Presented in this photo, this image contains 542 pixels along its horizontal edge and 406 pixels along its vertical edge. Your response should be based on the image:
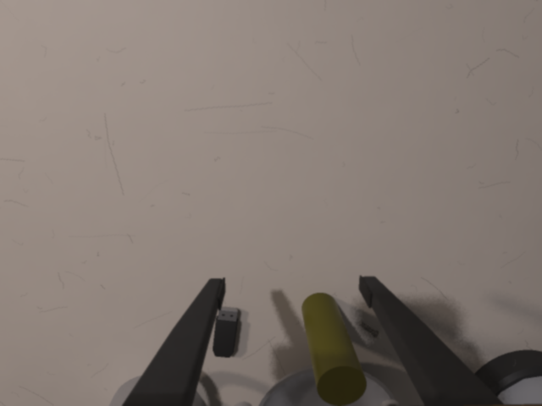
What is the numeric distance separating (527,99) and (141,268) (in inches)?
11.25

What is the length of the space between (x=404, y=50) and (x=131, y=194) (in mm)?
199

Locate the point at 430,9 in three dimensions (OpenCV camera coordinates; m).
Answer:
(0.095, -0.115, 0.186)

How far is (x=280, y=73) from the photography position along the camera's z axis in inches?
7.65

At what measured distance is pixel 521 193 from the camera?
0.723 feet

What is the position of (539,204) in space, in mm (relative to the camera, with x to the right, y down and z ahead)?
(192, 1, 223)

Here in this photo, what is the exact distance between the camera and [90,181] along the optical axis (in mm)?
210

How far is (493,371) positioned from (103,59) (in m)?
0.36

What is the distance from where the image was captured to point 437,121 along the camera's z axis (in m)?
0.20

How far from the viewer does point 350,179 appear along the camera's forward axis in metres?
0.21

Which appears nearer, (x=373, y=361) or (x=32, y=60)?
(x=32, y=60)

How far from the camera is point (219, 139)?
205 millimetres

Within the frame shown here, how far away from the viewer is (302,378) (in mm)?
257

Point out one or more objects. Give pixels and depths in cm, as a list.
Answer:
- cylinder (332,352): 18.0 cm
- bolt (370,330): 24.4 cm
- plug (225,332): 23.8 cm

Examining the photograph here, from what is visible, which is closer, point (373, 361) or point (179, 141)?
point (179, 141)

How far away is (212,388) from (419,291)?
7.35 inches

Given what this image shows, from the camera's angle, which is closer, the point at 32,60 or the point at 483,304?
the point at 32,60

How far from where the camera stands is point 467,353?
259mm
